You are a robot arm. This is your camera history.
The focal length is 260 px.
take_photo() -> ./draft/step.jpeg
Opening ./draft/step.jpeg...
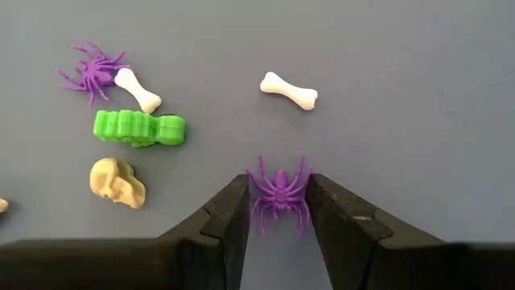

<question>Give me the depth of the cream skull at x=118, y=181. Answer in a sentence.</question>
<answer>I'd say 3.9 in.</answer>
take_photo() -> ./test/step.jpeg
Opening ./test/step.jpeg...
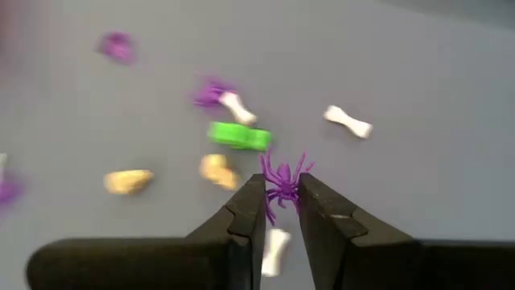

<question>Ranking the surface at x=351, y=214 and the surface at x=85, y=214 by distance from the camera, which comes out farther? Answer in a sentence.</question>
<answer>The surface at x=85, y=214 sits farther back.</answer>
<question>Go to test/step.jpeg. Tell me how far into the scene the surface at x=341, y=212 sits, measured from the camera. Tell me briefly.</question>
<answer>Maybe 2.7 in.</answer>
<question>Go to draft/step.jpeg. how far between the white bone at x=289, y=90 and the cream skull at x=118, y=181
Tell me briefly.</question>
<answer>roughly 3.0 in</answer>
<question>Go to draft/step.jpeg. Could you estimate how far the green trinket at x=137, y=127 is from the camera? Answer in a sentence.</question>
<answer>Its depth is about 3.9 in.</answer>
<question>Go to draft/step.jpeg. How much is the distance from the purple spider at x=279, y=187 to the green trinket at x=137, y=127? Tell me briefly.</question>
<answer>Looks like 2.3 in.</answer>
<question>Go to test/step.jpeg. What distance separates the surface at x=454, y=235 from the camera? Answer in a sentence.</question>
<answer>It's about 5.2 in away.</answer>
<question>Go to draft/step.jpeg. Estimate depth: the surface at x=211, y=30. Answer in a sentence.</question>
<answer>It's 4.6 in away.</answer>
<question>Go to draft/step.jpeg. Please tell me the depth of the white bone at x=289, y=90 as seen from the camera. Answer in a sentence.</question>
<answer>The white bone at x=289, y=90 sits about 4.2 in away.</answer>
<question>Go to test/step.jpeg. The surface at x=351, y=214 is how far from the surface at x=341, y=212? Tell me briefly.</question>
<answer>About 0.1 in.</answer>
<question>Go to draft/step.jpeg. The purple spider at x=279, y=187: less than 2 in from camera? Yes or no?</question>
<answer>no</answer>
